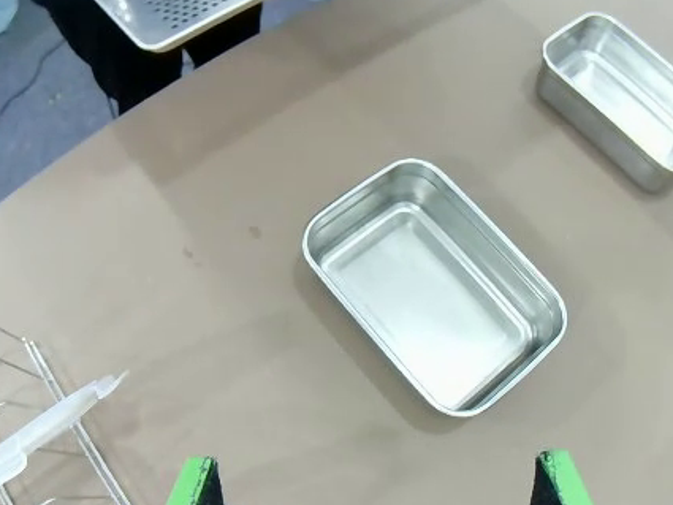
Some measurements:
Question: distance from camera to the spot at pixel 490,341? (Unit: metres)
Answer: 0.438 metres or so.

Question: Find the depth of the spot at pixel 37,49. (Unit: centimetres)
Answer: The spot at pixel 37,49 sits about 177.1 centimetres away.

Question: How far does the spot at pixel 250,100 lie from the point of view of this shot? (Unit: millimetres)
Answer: 533 millimetres.

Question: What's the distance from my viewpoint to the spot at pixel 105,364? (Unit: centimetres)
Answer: Around 42.8 centimetres.

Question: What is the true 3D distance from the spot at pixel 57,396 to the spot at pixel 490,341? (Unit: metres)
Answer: Straight line: 0.351 metres.

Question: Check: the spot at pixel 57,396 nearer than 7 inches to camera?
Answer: no

